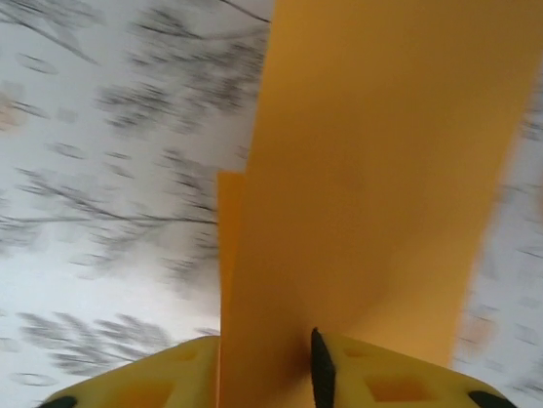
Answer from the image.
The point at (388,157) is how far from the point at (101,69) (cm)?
Approx. 8.6 cm.
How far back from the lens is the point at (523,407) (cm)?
Approx. 16.3 cm.
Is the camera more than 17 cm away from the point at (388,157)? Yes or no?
No.
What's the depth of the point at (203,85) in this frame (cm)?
Approx. 10.8 cm.
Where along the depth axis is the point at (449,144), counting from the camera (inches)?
Approx. 4.8 in.
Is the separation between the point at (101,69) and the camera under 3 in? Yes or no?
No.
